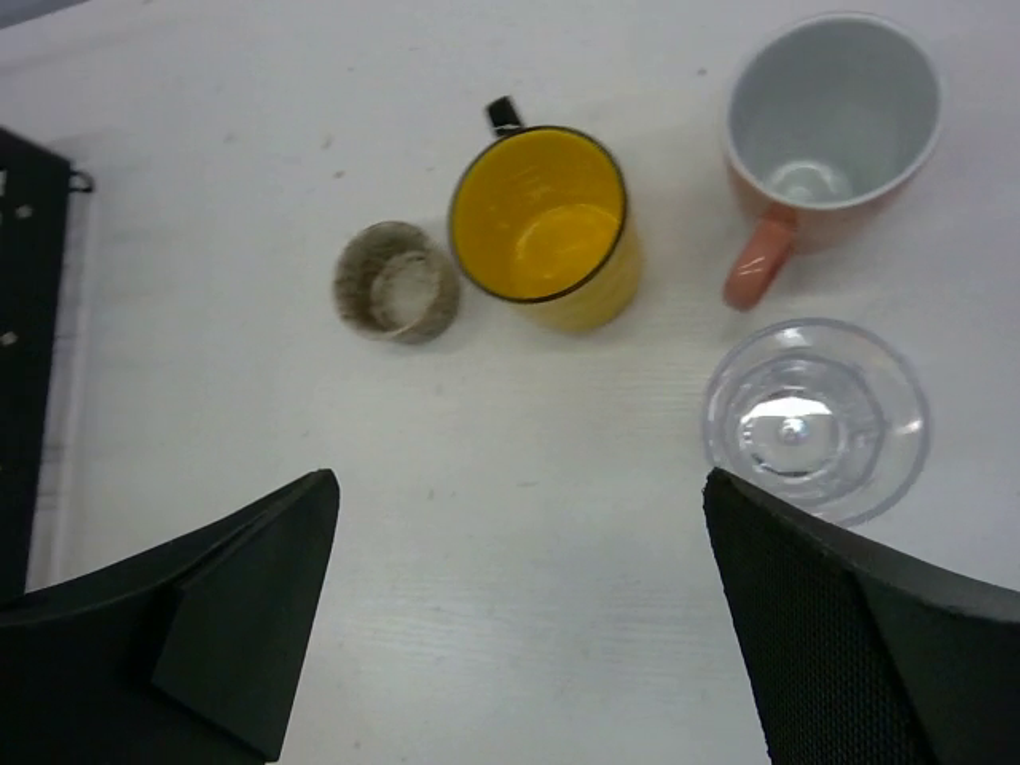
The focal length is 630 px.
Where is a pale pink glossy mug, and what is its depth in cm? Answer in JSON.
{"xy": [834, 110], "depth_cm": 27.9}
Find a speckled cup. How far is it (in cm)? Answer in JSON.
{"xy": [399, 282], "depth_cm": 40.3}
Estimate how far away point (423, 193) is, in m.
0.41
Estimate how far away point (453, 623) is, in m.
0.37
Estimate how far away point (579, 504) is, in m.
0.36
